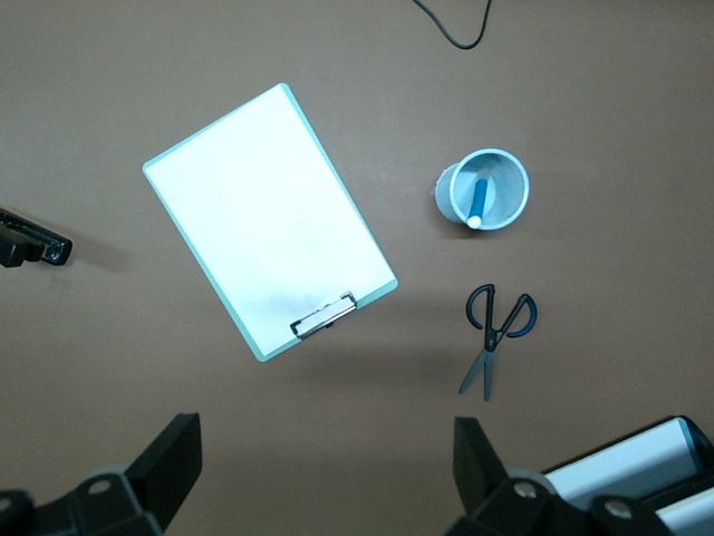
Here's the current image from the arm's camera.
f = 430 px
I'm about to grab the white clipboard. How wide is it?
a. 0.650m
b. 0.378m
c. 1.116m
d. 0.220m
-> d. 0.220m
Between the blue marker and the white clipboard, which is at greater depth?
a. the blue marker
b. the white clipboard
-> b. the white clipboard
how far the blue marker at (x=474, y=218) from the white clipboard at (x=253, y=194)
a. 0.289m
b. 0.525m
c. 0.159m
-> a. 0.289m
